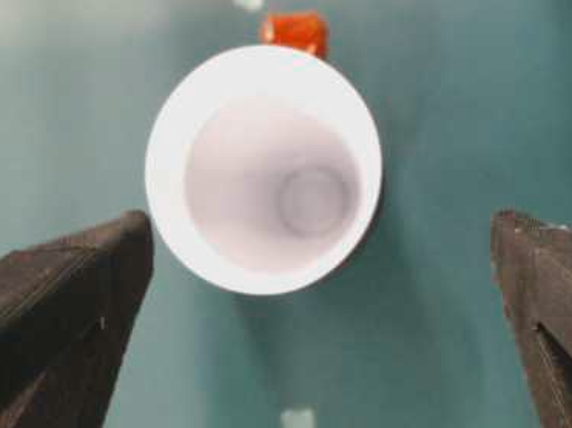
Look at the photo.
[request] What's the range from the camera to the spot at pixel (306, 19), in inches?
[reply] 13.6 inches
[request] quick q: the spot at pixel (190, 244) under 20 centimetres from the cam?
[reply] No
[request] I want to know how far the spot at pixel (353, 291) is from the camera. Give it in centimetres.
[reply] 39.1 centimetres
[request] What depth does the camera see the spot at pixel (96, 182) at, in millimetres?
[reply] 403 millimetres
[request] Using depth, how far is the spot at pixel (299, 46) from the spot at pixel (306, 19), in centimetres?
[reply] 1.1 centimetres
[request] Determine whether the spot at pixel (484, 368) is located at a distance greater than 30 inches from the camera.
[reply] No
